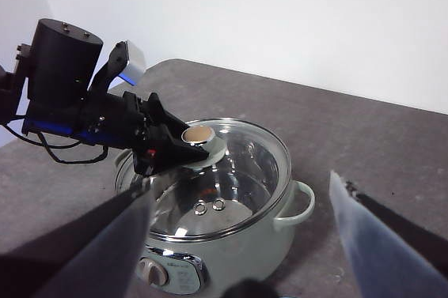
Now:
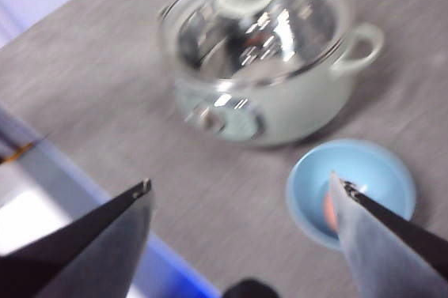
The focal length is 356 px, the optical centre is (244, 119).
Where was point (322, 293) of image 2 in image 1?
out of view
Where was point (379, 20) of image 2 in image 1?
[316, 169]
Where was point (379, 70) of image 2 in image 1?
[318, 217]
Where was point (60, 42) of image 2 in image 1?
[6, 178]
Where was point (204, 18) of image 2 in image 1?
hidden
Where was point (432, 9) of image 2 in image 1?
[360, 161]
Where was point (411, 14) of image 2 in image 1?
[342, 165]
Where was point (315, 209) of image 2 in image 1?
out of view
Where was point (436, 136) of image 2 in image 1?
hidden
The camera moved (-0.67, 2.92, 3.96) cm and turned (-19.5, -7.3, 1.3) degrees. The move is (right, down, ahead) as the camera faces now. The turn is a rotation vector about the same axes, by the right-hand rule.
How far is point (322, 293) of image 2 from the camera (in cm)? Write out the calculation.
In image 1: out of view, so can't triangulate
Depth by eye ~ 36.0 cm
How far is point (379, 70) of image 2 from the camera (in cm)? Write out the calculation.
In image 1: (318, 217)
Lens distortion: small
Corrected for the turn = (318, 217) rotated by (19.5, 7.3, -1.3) degrees = (365, 92)
Disparity in y = 92 - 70 = 22 px
Pixels from centre = 92 - 119 = -27 px
Depth = (focal length * move down - pixels from centre * move ahead) / disparity = (356 * 2.92 - (-27) * 3.96) / 22 = (1039.52 - (-106.92)) / 22 = 1146.44 / 22 = 52.1 cm
